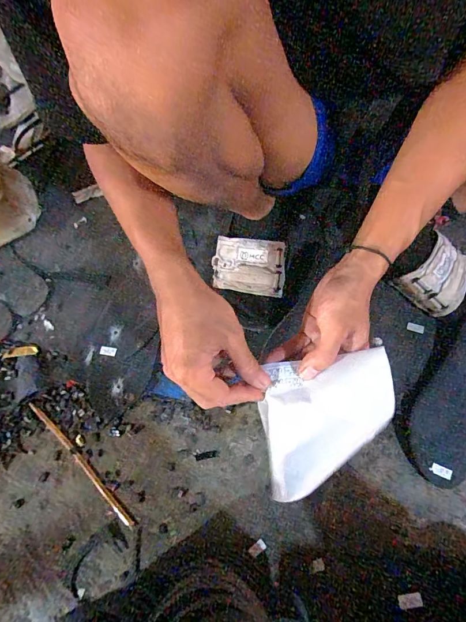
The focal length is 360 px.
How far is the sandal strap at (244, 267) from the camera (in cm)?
53.5
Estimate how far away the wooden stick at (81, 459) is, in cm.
49.7
